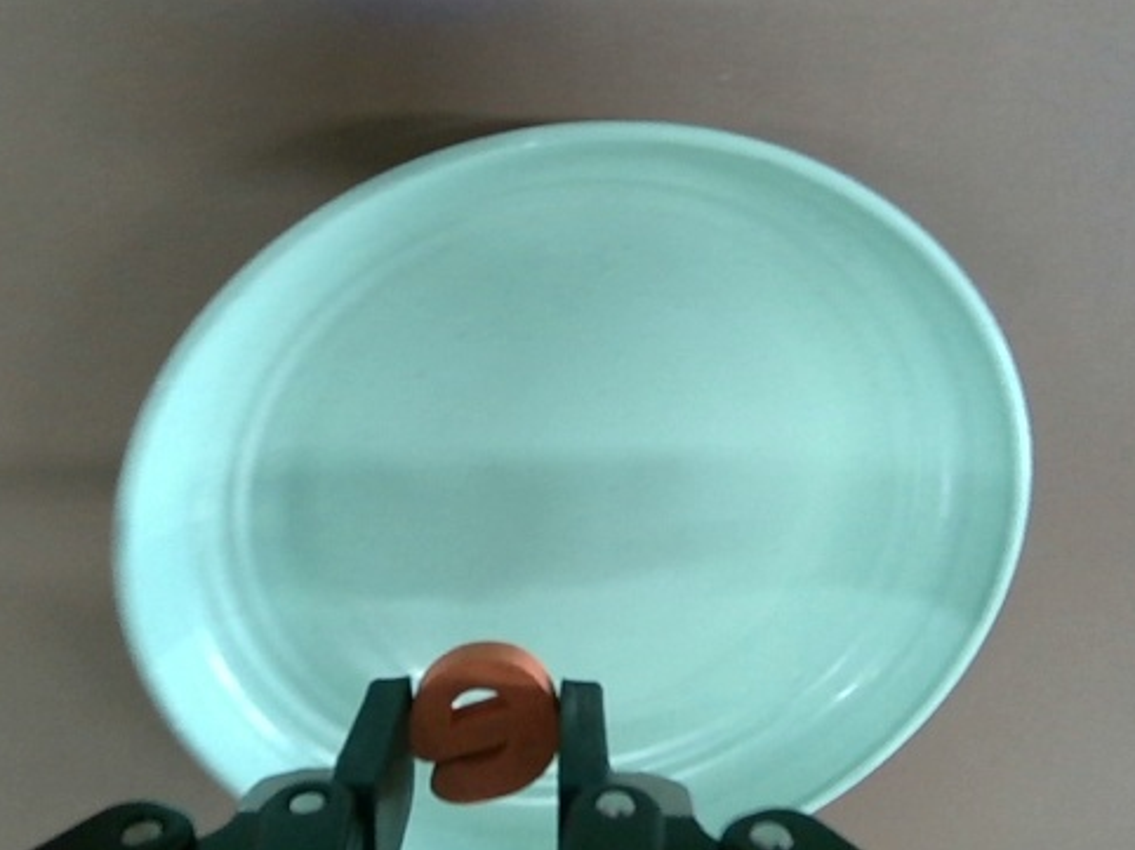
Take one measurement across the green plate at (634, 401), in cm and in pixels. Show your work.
Physical size ~ 18.8 cm
Edge pixels: (136, 432), (1028, 502)
Apparent size = sqrt((1028 - 136)**2 + (502 - 432)**2) = 895 px
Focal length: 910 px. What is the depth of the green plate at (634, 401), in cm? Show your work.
Depth = focal length * physical size / apparent size = 910 * 18.8 / 895 = 19.1 cm
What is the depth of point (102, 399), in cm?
19.5
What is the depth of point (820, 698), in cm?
23.8
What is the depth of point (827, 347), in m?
0.202
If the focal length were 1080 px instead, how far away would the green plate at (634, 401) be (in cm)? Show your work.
Depth = focal length * physical size / apparent size = 1080 * 18.8 / 895 = 22.7 cm
